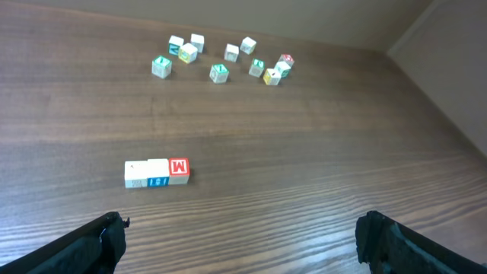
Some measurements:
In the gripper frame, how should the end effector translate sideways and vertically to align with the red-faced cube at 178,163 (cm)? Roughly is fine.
10 centimetres to the left / 13 centimetres down
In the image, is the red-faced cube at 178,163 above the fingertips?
yes
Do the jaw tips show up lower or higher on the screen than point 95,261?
higher
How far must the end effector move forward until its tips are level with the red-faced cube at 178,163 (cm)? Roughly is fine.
25 centimetres
